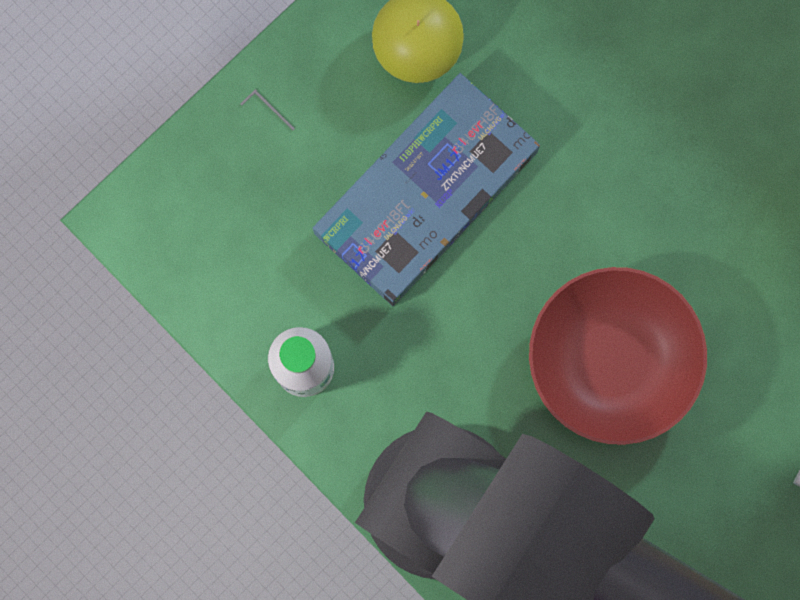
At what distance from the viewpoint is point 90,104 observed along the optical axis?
7.901 feet

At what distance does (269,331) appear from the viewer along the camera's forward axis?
158.8 centimetres

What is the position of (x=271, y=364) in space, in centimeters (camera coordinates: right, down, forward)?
(-10.9, 5.4, 149.9)

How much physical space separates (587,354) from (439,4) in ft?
1.103

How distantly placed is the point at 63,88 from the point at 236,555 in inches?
26.51

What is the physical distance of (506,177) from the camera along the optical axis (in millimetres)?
1570

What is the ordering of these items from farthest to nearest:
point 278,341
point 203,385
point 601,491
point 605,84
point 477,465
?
point 203,385 > point 605,84 > point 278,341 > point 477,465 > point 601,491

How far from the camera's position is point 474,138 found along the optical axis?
5.166 ft

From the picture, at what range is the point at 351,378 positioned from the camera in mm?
1582

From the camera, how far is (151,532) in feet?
7.648

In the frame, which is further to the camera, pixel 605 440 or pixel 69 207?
pixel 69 207

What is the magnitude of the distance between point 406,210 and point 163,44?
37.54 inches

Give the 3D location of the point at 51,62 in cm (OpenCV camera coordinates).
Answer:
(-47.4, -32.3, 241.6)

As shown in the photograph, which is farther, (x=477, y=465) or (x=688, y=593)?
(x=477, y=465)

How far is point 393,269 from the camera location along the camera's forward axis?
1559 millimetres

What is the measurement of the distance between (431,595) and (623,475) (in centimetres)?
20.0

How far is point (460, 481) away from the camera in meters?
1.289
